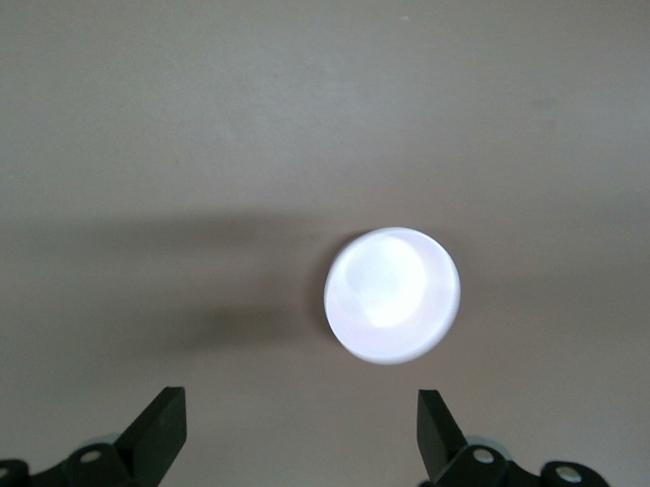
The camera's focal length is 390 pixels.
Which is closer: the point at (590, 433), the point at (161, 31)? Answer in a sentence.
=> Measured from the camera, the closer of the point at (590, 433) and the point at (161, 31) is the point at (161, 31).
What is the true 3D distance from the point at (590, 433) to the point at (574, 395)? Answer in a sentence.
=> The distance from the point at (590, 433) to the point at (574, 395) is 65 millimeters.
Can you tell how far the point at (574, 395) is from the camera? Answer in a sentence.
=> The camera depth at the point at (574, 395) is 458 millimeters.
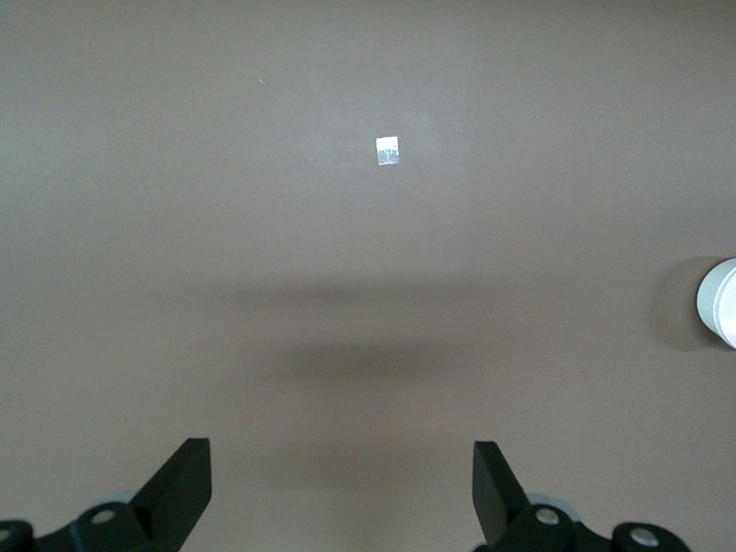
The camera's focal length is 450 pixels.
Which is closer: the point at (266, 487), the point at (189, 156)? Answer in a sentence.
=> Measured from the camera, the closer of the point at (266, 487) and the point at (189, 156) is the point at (189, 156).
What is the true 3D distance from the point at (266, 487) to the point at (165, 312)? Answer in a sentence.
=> The distance from the point at (266, 487) to the point at (165, 312) is 270 millimeters.
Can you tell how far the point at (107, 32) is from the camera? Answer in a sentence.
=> The camera depth at the point at (107, 32) is 482 millimeters.
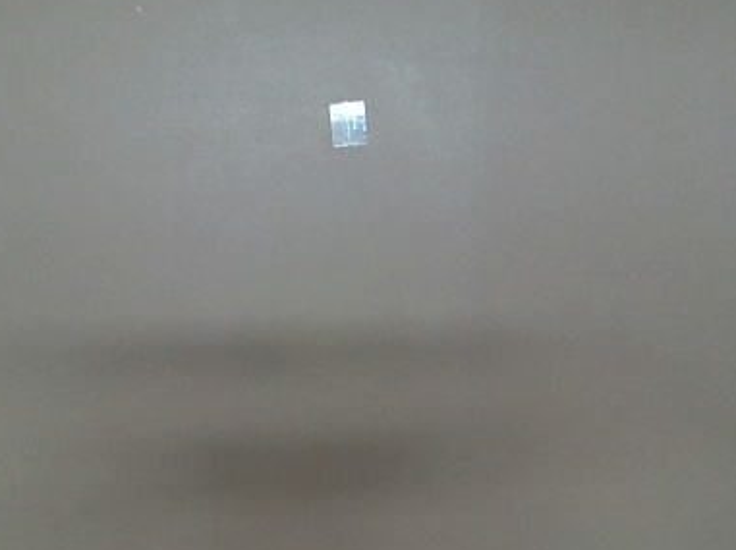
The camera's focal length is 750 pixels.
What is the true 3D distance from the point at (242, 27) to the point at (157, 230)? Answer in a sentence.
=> The distance from the point at (242, 27) to the point at (157, 230) is 151 millimeters.
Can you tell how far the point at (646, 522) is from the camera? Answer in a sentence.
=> The camera depth at the point at (646, 522) is 581 millimeters.
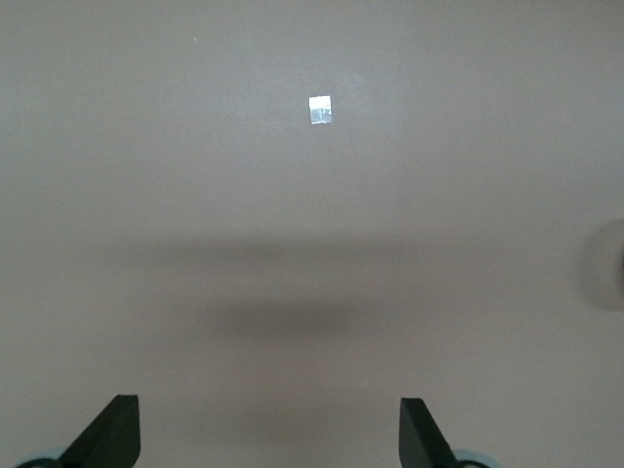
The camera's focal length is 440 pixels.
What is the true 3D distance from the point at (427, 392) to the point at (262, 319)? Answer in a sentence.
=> The distance from the point at (427, 392) to the point at (262, 319) is 239 millimeters.
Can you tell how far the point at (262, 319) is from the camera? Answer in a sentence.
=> The camera depth at the point at (262, 319) is 560 millimeters.
